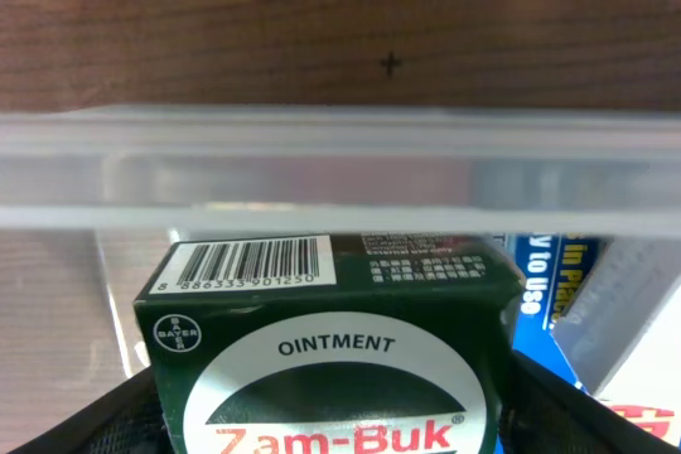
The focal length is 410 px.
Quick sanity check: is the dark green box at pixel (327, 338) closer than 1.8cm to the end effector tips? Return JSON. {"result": false}
